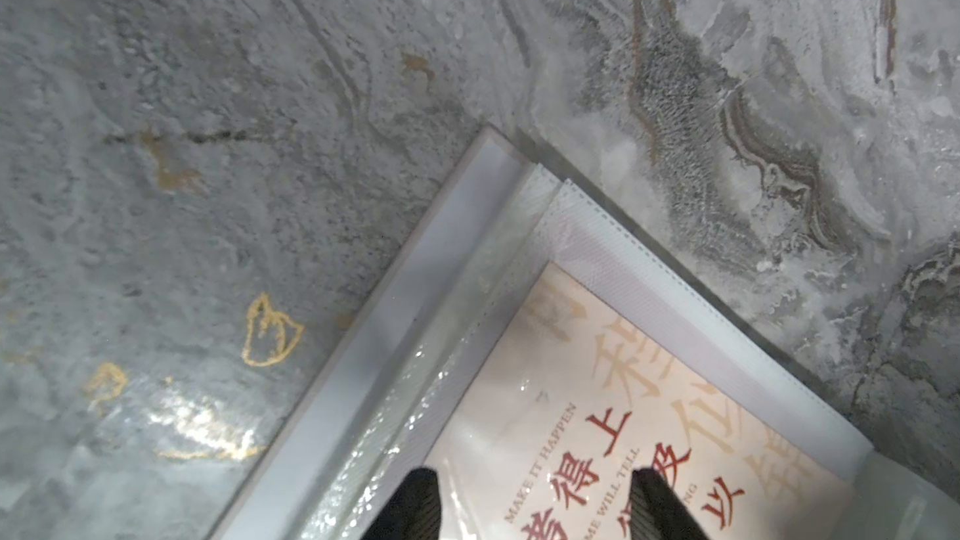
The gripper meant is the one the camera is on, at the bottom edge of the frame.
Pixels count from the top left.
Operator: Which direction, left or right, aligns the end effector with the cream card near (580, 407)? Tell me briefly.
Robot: Easy: right.
